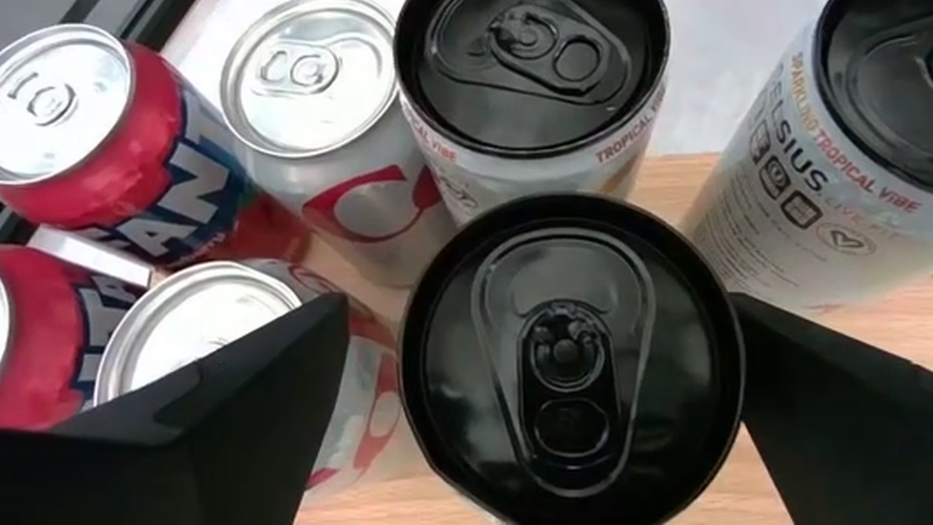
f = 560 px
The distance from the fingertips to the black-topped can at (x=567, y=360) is 23 mm.
